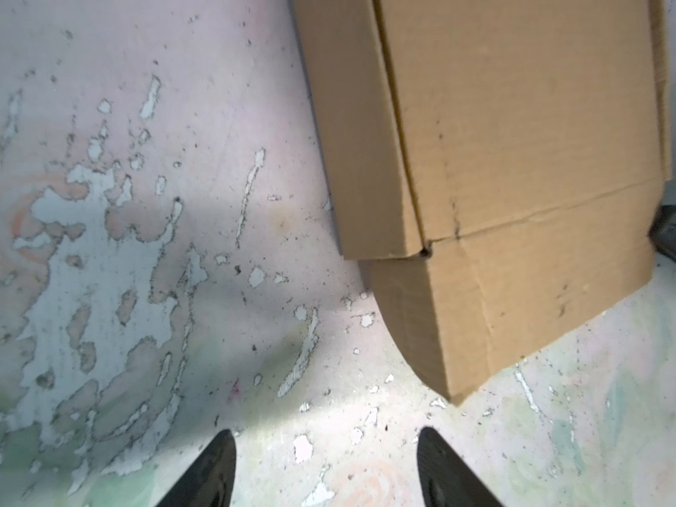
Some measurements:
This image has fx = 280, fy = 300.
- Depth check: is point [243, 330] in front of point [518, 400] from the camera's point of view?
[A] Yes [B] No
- A
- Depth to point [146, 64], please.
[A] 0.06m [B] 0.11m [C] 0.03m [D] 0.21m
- B
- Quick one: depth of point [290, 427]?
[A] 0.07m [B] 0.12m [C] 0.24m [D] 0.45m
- B
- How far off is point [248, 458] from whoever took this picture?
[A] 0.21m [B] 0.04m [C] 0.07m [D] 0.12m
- D
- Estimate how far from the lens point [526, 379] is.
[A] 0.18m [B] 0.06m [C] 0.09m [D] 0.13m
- A
